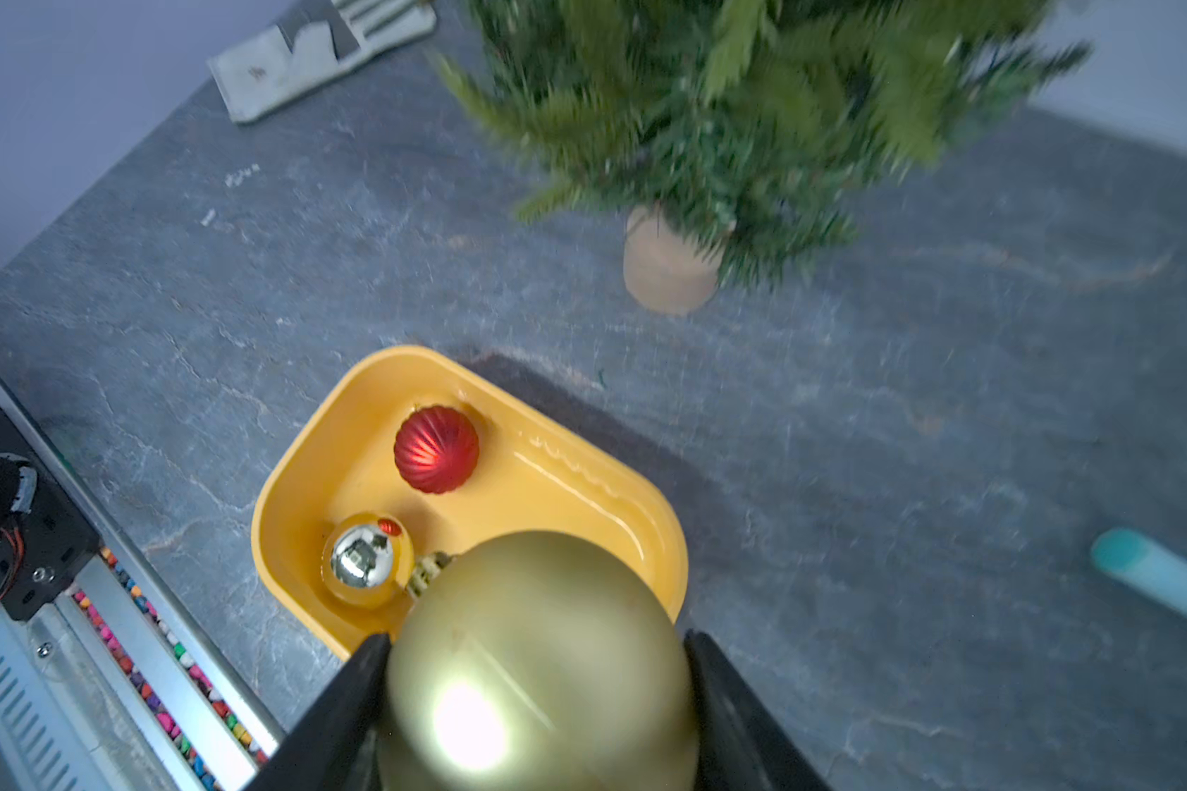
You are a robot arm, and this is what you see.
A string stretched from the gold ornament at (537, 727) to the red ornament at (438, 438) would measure 25 cm.
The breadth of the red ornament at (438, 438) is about 6 cm.
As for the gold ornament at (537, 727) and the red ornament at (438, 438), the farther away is the red ornament.
